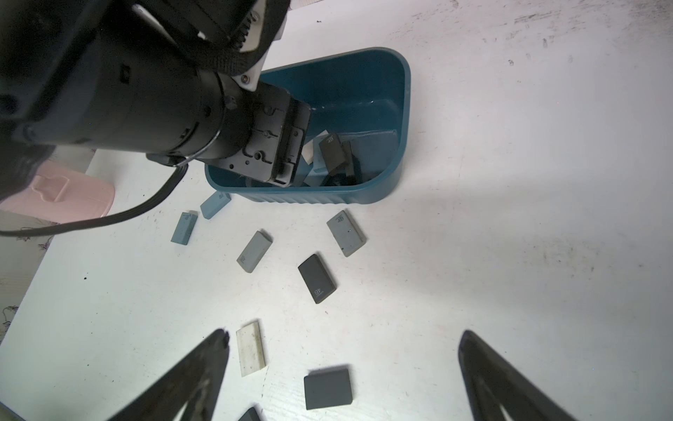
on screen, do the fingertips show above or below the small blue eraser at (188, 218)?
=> The fingertips appear below the small blue eraser at (188, 218) in the photo.
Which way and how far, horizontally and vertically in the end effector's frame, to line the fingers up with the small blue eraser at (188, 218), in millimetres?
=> It's 232 mm left and 84 mm down in the gripper's frame.
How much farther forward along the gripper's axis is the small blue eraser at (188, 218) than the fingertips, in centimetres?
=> About 25.0 cm along the axis.
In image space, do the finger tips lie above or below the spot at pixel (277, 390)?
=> The finger tips appear above the spot at pixel (277, 390) in the 2D image.
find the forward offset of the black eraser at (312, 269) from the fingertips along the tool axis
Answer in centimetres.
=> About 14.5 cm, forward only.
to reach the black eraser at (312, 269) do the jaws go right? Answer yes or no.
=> No
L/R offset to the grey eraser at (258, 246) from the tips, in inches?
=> Best guess: 4.1 in left.
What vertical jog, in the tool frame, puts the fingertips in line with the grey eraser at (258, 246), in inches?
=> The up/down offset of the grey eraser at (258, 246) from the tool axis, in the tool frame, is 3.4 in down.
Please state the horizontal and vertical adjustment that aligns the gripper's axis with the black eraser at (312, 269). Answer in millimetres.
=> The alignment correction needed for the black eraser at (312, 269) in the end effector's frame is 31 mm left and 86 mm down.
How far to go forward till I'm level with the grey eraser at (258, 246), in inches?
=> Still 7.3 in.
